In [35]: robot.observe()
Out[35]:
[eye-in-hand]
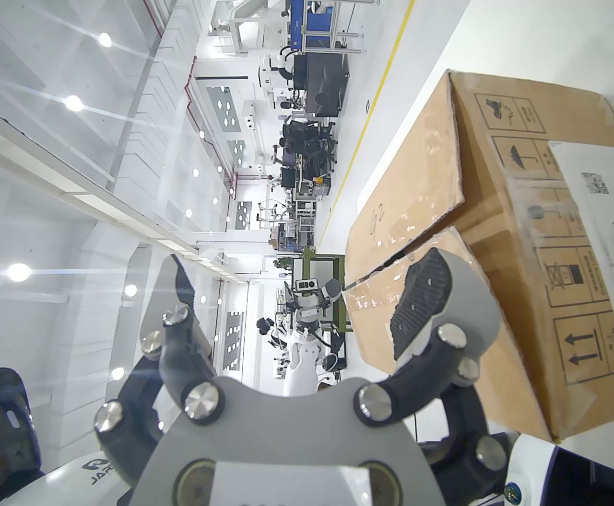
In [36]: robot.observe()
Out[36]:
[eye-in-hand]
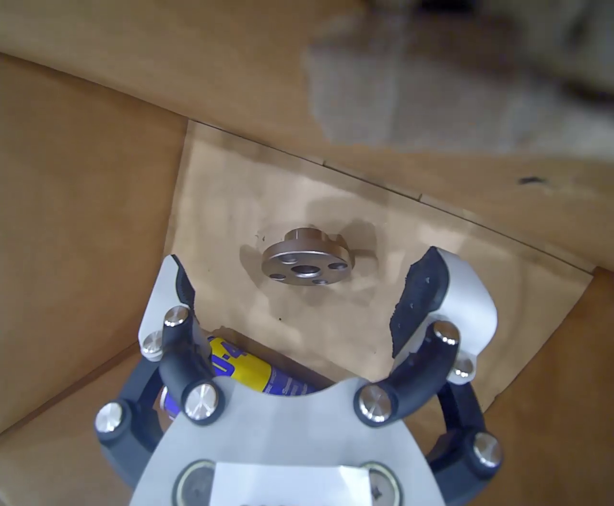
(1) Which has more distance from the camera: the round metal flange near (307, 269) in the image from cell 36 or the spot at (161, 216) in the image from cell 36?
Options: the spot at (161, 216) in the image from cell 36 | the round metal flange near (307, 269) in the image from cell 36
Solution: the spot at (161, 216) in the image from cell 36
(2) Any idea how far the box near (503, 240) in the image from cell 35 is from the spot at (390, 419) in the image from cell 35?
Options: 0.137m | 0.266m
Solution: 0.137m
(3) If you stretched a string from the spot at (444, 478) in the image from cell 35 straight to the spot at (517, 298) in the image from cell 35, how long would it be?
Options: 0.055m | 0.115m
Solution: 0.115m
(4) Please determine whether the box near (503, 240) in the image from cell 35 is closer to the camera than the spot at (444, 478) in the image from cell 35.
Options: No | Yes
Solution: No
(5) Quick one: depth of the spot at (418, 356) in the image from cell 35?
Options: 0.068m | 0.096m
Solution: 0.068m
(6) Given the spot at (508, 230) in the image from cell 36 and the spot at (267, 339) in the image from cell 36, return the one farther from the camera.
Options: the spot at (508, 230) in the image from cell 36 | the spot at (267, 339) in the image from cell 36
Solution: the spot at (267, 339) in the image from cell 36
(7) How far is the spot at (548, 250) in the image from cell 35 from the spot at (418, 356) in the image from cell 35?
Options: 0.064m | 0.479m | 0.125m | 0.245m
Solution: 0.125m
